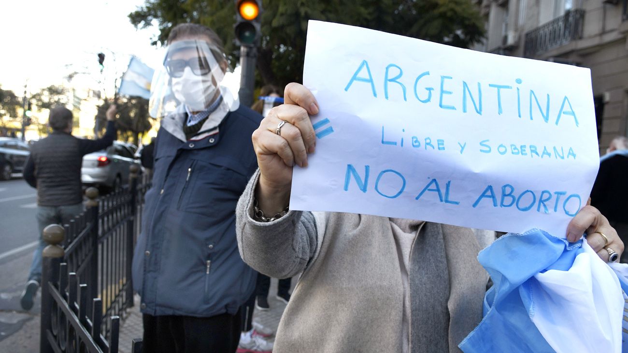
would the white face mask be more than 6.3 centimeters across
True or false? true
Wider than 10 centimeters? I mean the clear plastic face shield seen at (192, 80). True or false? true
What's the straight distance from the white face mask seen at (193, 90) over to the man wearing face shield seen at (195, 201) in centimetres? around 35 centimeters
